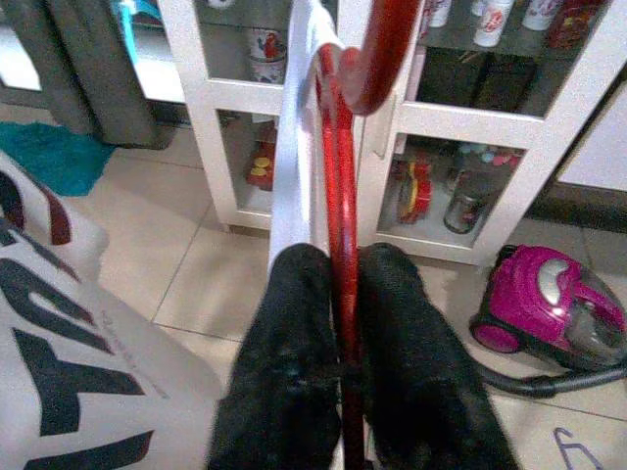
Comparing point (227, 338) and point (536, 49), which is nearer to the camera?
point (536, 49)

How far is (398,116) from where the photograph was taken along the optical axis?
694 mm

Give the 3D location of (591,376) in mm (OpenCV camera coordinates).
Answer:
(585, 309, 836)

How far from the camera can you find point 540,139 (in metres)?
0.672

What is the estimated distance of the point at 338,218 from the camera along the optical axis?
0.283 ft

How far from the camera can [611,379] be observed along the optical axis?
0.838 metres

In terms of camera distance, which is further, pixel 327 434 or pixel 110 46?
pixel 110 46

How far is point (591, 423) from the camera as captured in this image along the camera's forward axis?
81.7cm

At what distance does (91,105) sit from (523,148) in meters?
1.130

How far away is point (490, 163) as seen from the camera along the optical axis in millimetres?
754

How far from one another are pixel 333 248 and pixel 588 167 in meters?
0.778

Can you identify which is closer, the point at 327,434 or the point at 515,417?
the point at 327,434

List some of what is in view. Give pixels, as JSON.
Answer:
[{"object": "red hanger", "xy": [340, 226]}]

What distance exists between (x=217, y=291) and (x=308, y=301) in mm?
947

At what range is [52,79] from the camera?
41.46 inches

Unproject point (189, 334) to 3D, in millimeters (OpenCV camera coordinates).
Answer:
(-285, 236, 902)

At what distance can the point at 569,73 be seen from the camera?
0.587 m

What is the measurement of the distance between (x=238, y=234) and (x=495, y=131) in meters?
0.682
